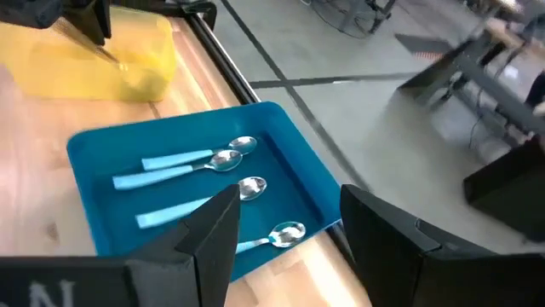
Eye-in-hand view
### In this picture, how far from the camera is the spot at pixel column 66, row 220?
I'd say 0.269 m.

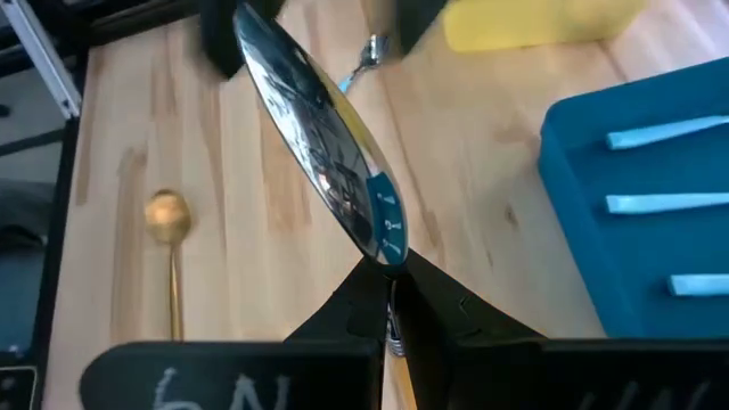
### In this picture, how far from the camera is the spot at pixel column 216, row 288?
I'd say 0.341 m.

